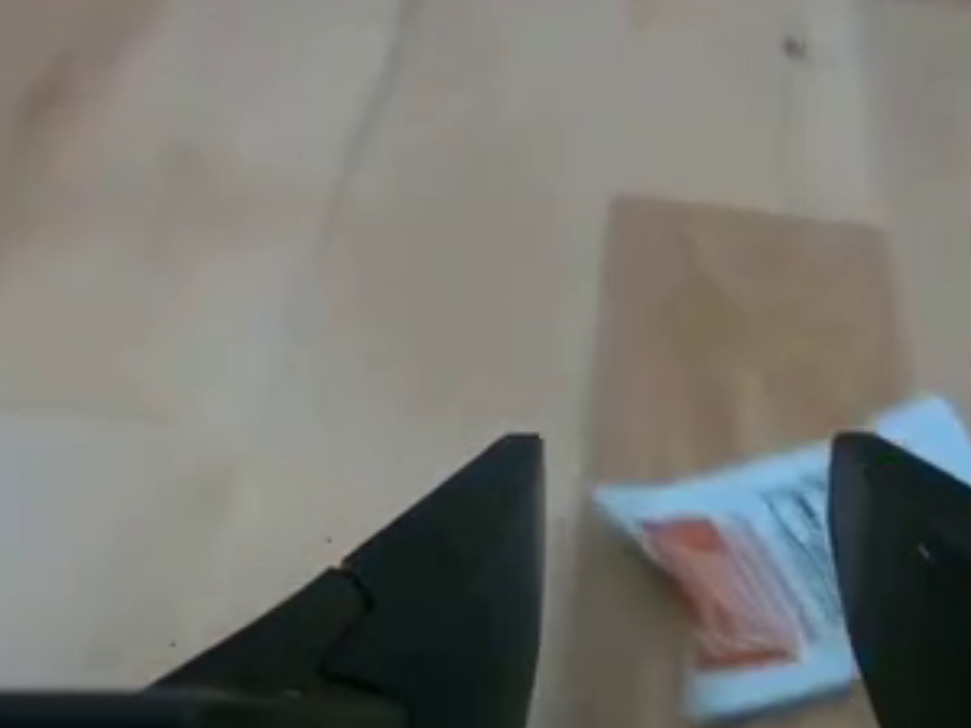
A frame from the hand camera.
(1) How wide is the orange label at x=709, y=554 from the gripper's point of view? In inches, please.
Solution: 0.5 in or so.
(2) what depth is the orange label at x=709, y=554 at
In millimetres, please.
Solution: Looks like 133 mm.
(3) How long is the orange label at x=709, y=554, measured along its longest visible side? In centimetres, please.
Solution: It comes to about 2.0 cm.
